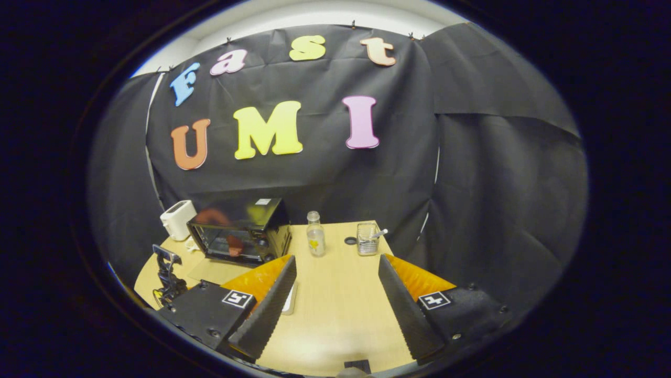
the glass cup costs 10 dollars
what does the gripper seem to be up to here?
it's open over the table and not holding anything, maybe about to reach for something.
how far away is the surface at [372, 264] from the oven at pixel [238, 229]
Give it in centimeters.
43.8cm
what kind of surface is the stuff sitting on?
it's all on a light wooden table in front of a black curtain.
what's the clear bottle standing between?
the bottle is between the black oven on its left and a clear glass cup on its right.
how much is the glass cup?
10 dollars
